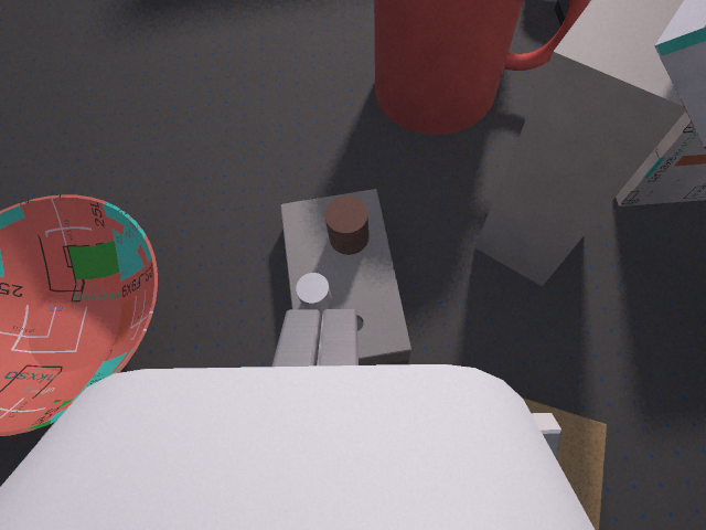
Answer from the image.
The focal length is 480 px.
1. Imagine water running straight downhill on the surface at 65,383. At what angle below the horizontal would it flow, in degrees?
44°
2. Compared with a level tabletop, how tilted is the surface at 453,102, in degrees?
90°
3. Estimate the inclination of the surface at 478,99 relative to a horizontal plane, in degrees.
90°
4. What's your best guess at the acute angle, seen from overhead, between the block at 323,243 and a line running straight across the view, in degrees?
81°
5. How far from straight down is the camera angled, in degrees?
25°
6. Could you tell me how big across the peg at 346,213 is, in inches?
0.9 inches
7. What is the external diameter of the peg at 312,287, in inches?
0.6 inches
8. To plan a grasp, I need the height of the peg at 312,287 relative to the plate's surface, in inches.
0.8 inches
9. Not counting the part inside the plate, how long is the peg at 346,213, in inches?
1.0 inches
